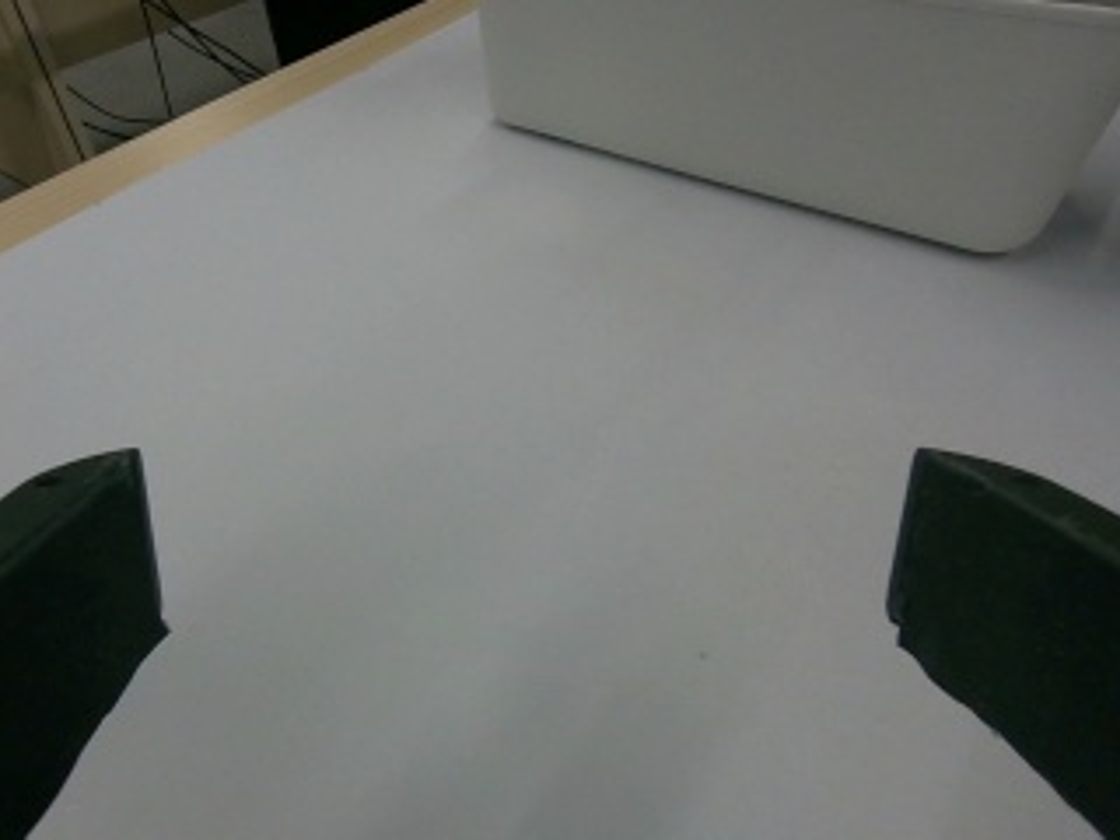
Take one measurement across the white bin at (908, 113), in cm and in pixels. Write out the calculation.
True size ≈ 23.9 cm
Edge pixels: (526, 126), (1104, 126)
Size in pixels = 1104 - 526 = 578 px
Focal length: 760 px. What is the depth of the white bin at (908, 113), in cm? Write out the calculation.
Distance = focal length × true size / size in pixels = 760 × 23.9 / 578 = 31.4 cm
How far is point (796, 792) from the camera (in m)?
0.173
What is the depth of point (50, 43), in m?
1.483
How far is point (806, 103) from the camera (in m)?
0.306
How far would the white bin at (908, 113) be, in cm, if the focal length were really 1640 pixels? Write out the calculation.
Distance = focal length × true size / size in pixels = 1640 × 23.9 / 578 = 67.8 cm
